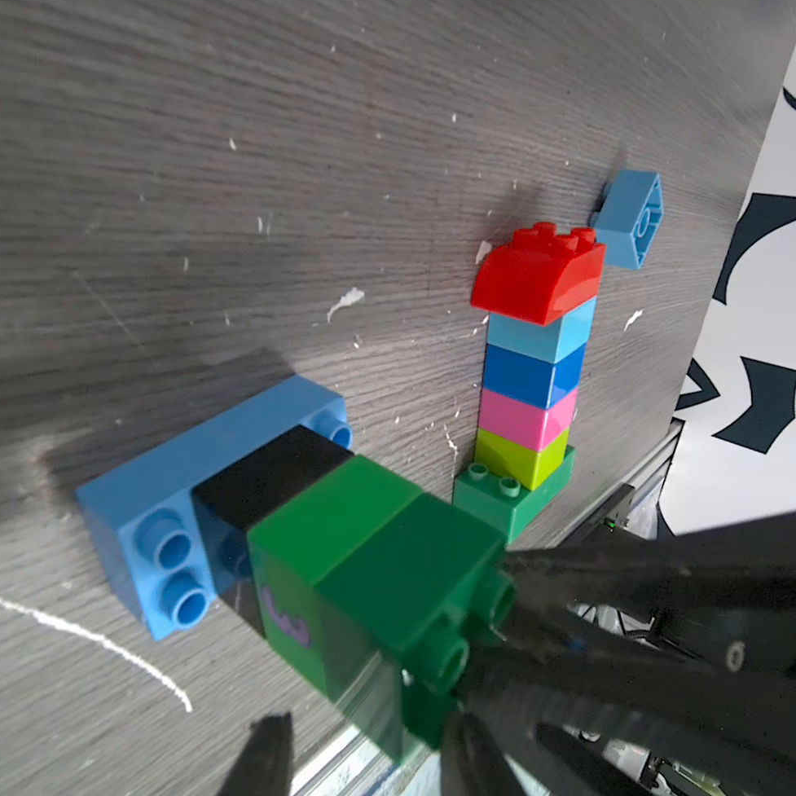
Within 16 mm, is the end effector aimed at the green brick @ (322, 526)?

nope

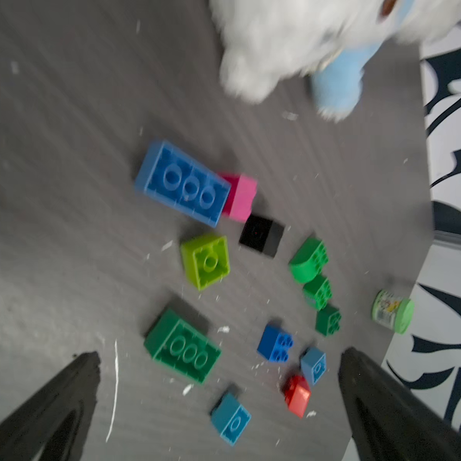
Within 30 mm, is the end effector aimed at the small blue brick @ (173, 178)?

nope

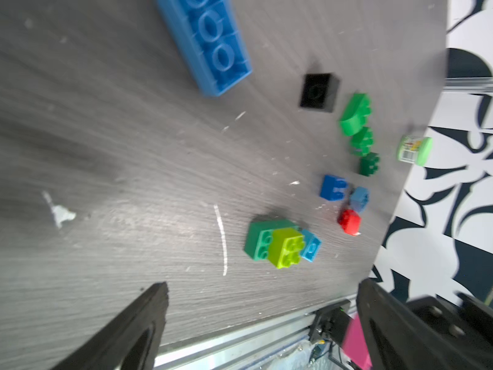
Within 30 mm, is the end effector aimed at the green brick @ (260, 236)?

nope

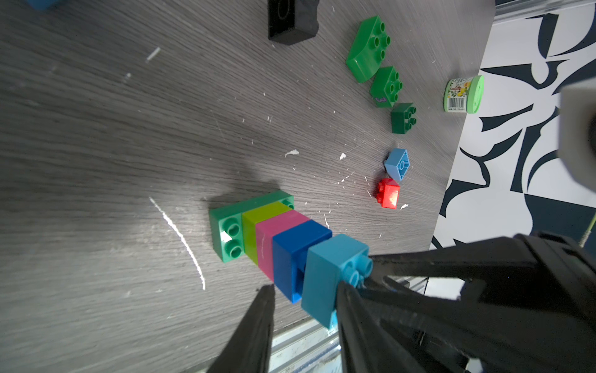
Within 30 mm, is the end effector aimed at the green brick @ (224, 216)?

nope

